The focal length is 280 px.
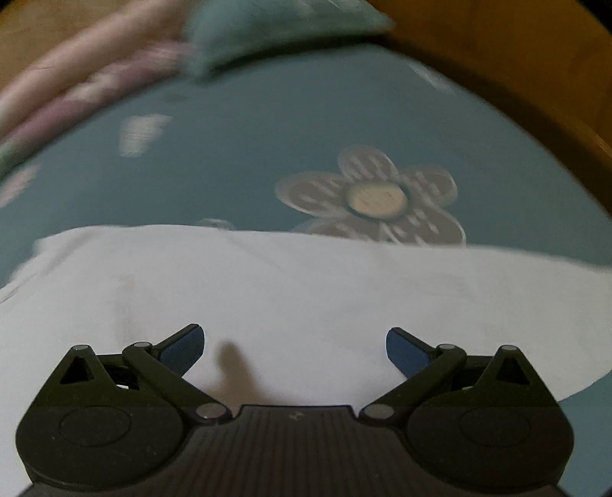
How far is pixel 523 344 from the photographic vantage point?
0.146 m

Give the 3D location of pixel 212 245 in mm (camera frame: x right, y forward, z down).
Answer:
(-67, 216, -15)

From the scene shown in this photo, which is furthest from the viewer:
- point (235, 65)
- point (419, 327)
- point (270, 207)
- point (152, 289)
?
point (235, 65)

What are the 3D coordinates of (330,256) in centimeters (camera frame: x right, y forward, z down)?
(2.3, 20.2, -0.6)

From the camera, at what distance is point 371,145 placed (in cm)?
28.0

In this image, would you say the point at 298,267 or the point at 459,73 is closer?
the point at 298,267

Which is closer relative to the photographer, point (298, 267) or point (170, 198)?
point (298, 267)

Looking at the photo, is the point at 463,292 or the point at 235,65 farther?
the point at 235,65

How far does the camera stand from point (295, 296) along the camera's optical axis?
18.6cm

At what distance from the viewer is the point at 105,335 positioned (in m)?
0.178

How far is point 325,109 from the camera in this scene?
0.331 meters

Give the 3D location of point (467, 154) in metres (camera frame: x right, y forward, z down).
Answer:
(0.194, 0.267, -0.126)

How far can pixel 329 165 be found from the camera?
0.873 feet

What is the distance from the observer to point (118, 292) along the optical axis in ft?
0.651

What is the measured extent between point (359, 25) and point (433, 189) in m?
0.487

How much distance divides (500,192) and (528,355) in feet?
0.562

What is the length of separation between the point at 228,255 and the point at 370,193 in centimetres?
13.1

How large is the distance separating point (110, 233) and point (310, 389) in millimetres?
233

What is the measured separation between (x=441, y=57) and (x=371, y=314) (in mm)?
525

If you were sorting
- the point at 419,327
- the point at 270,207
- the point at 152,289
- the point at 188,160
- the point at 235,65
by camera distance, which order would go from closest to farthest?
1. the point at 419,327
2. the point at 152,289
3. the point at 270,207
4. the point at 188,160
5. the point at 235,65

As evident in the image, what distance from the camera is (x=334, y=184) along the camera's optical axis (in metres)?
0.250

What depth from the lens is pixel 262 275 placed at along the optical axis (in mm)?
198

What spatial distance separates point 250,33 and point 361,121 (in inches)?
12.81
